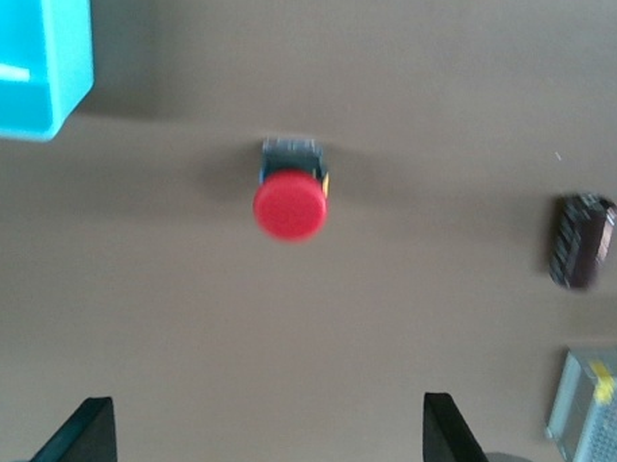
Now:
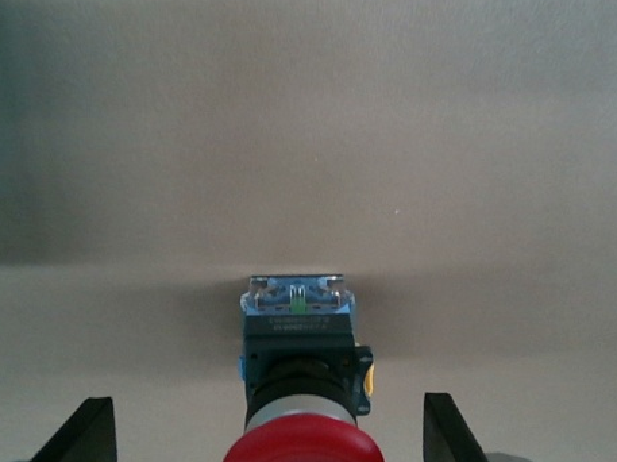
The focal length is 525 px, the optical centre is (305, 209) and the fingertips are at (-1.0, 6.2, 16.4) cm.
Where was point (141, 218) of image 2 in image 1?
[212, 98]
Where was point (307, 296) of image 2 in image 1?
[297, 148]
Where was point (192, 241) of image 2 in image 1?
[238, 114]
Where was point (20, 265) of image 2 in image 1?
[143, 120]
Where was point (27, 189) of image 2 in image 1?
[154, 77]
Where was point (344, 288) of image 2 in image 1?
[318, 145]
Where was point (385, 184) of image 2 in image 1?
[344, 91]
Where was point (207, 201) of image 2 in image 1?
[248, 92]
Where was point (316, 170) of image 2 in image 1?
[308, 79]
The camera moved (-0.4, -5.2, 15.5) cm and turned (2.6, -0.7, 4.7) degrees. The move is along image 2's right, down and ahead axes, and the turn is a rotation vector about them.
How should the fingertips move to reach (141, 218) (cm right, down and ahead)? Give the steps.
Match in image 1: (212, 98)
Lens distortion: small
Without the rotation = (212, 98) rotated by (-2.6, 0.7, -4.7) degrees = (212, 130)
Shift in y = 130 − 218 = -88 px
Pixels from centre = 130 − 209 = -79 px
Depth = (focal length × move down − pixels from centre × move ahead) ÷ shift = (525 × (-5.2) − (-79) × 15.5) ÷ (-88) = (-2730 − (-1224.5)) ÷ (-88) = -1505.5 ÷ (-88) = 17.1 cm
Right of the camera = (x − centre x) × depth ÷ focal length = (141 − 305) × 17.1 ÷ 525 = -5.3 cm
Down from the camera = (y − centre y) × depth ÷ focal length = (218 − 209) × 17.1 ÷ 525 = 0.3 cm
Offset = (right, down, depth) − fingertips = (-5.3, 0.3, 17.1) − (-1.0, 6.2, 16.4) = (-4.3, -5.9, 0.7) cm
Would closing now pinch that exact spot? no
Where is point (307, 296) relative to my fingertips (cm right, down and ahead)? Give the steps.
Match in image 1: (297, 148)
Lens distortion: small
Without the rotation = (297, 148) rotated by (-2.6, 0.7, -4.7) degrees = (299, 173)
Shift in y = 173 − 296 = -123 px
Pixels from centre = 173 − 209 = -36 px
Depth = (focal length × move down − pixels from centre × move ahead) ÷ shift = (525 × (-5.2) − (-36) × 15.5) ÷ (-123) = (-2730 − (-558)) ÷ (-123) = -2172 ÷ (-123) = 17.7 cm
Right of the camera = (x − centre x) × depth ÷ focal length = (307 − 305) × 17.7 ÷ 525 = 0.1 cm
Down from the camera = (y − centre y) × depth ÷ focal length = (296 − 209) × 17.7 ÷ 525 = 2.9 cm
Offset = (right, down, depth) − fingertips = (0.1, 2.9, 17.7) − (-1.0, 6.2, 16.4) = (1.1, -3.3, 1.3) cm
Would closing now pinch that exact spot? no
